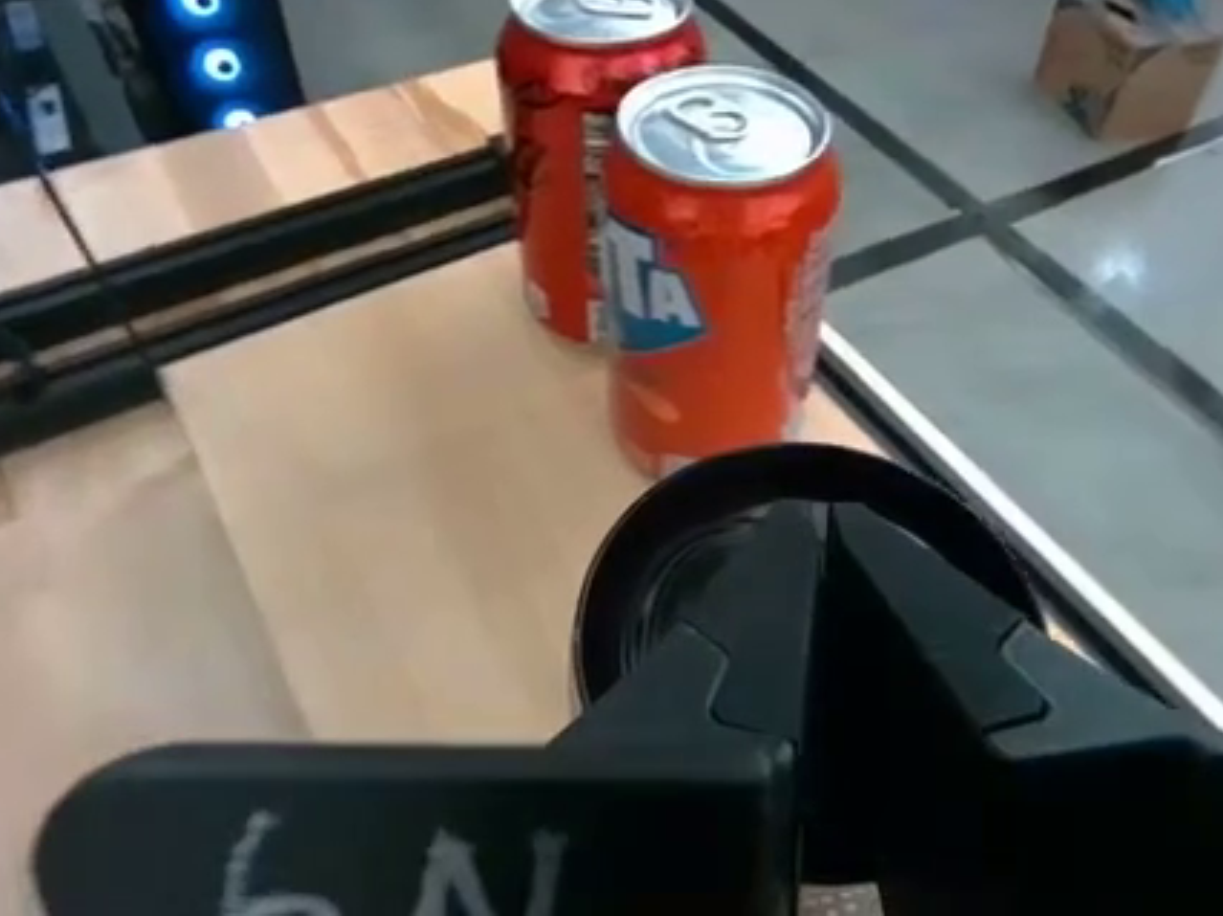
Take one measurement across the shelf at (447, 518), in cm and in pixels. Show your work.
True size ≈ 11.9 cm
Edge pixels: (250, 592), (618, 454)
Apparent size = √((618 - 250)² + (592 - 454)²) = 393 px
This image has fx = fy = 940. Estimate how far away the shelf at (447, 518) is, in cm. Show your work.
Distance from the camera = focal length · true size / apparent size = 940 · 11.9 / 393 = 28.5 cm
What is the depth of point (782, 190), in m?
0.227
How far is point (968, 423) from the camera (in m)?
1.512
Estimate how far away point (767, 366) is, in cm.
26.4
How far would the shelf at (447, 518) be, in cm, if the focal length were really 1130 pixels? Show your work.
Distance from the camera = focal length · true size / apparent size = 1130 · 11.9 / 393 = 34.2 cm
